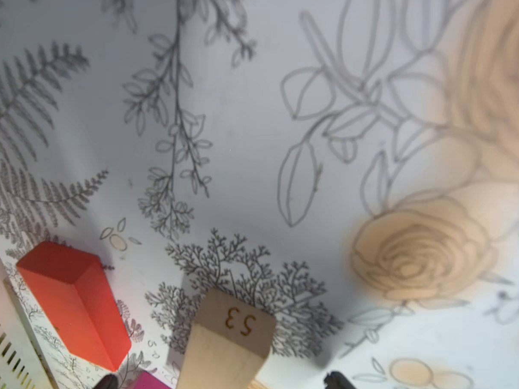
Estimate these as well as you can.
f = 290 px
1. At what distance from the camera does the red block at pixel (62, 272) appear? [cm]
11.2 centimetres.
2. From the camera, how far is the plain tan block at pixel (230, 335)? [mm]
91 millimetres.
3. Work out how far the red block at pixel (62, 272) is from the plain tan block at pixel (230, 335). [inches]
2.8 inches.
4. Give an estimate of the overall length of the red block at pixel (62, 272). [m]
0.067 metres.
